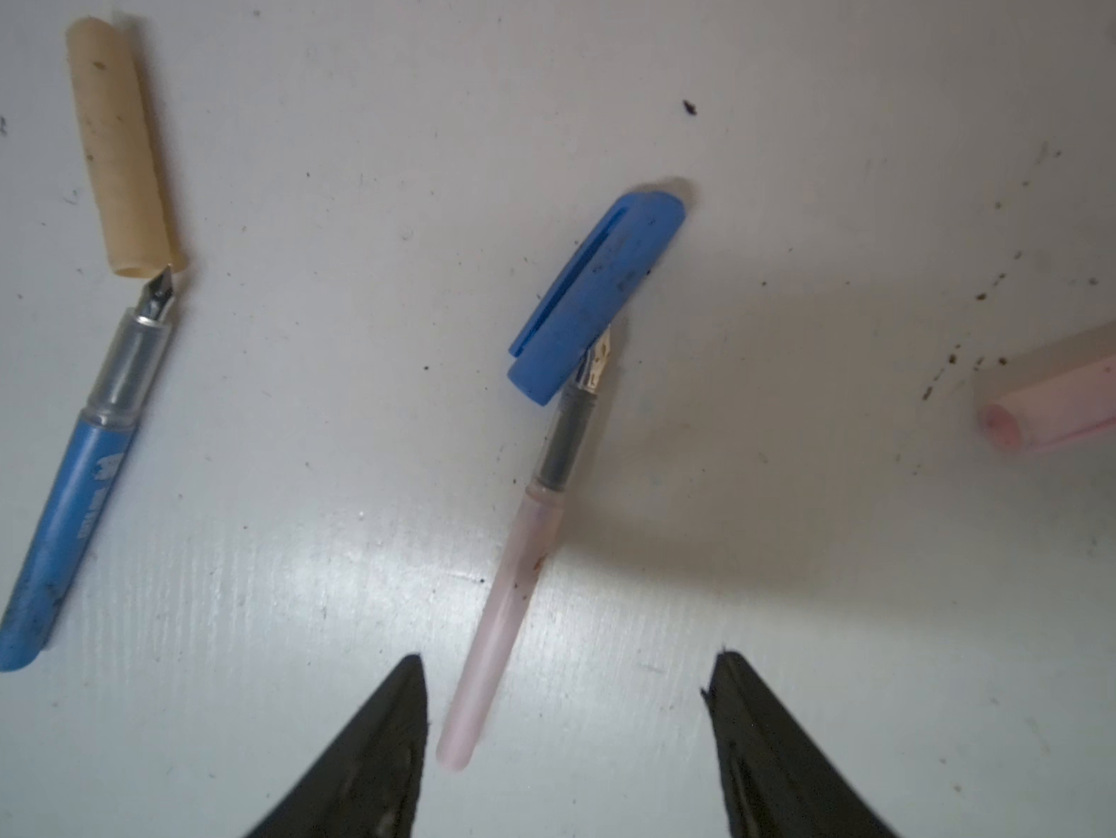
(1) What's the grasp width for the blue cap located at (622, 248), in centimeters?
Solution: 1.8 centimeters
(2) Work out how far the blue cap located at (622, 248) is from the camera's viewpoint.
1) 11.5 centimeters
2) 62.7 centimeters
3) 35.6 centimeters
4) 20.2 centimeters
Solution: 1)
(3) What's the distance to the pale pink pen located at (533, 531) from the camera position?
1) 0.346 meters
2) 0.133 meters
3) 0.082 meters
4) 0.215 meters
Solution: 2)
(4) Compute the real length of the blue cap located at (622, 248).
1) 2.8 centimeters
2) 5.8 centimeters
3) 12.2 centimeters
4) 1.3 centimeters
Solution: 2)
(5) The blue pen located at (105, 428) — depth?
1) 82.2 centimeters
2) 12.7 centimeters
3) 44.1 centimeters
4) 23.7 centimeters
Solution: 2)
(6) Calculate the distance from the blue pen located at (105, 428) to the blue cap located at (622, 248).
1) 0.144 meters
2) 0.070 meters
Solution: 1)
